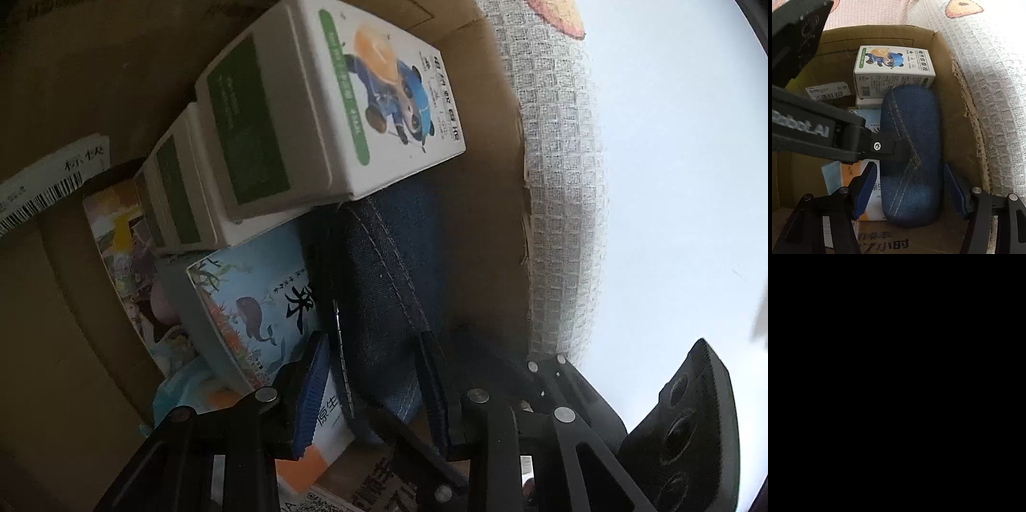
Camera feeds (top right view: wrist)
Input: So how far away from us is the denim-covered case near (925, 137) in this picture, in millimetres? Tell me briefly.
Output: The camera is separated from the denim-covered case near (925, 137) by 118 mm.
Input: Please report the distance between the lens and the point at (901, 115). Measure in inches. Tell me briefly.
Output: The point at (901, 115) appears at a camera distance of 5 in.
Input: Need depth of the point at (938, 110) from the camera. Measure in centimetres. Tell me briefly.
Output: The camera is separated from the point at (938, 110) by 13 cm.
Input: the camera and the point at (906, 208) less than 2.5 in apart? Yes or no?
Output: no
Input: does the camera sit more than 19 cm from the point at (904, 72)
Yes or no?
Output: no
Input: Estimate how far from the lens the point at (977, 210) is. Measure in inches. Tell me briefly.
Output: In this image, the depth of the point at (977, 210) is roughly 2 in.
